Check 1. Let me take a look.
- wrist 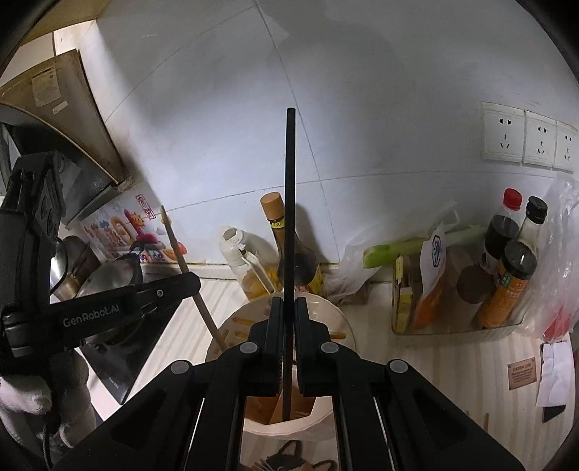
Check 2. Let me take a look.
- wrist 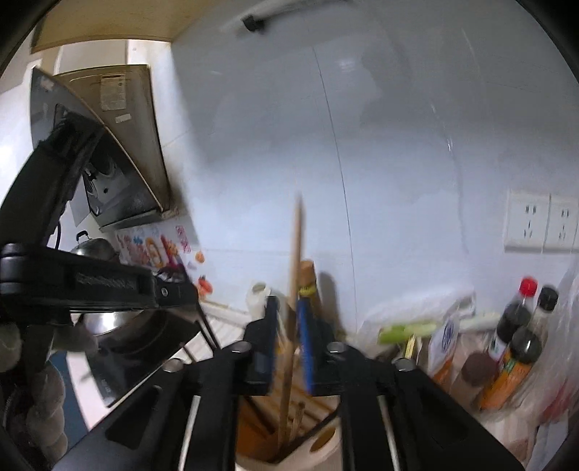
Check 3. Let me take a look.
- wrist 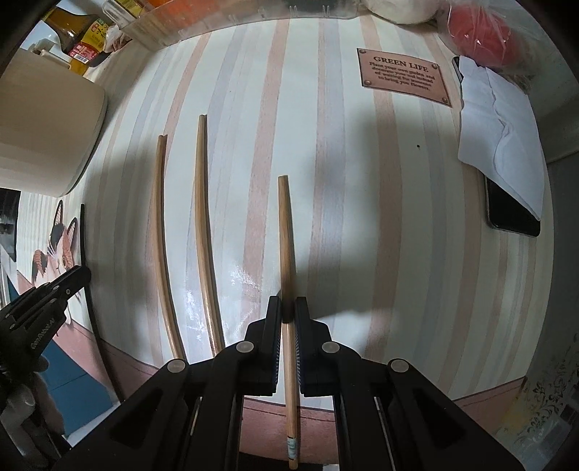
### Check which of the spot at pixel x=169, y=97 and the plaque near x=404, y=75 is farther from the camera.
the spot at pixel x=169, y=97

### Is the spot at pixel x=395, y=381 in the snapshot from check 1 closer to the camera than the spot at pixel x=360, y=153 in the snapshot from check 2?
yes

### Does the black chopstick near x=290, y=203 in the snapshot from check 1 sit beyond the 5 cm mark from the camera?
yes

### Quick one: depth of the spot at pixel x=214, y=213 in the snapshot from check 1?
46.1 cm

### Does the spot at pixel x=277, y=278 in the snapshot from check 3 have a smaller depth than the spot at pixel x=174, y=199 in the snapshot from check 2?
yes

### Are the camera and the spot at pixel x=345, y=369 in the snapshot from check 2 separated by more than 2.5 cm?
yes

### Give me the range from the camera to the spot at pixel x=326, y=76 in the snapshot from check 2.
25.8 cm

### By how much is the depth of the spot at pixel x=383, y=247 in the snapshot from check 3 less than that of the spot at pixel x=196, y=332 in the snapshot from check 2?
48.3 cm

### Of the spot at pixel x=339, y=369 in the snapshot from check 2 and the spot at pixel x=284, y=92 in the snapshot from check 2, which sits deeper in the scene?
the spot at pixel x=284, y=92 in the snapshot from check 2

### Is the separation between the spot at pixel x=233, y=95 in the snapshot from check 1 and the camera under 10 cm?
no

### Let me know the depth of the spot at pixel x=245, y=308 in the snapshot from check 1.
23.2 cm

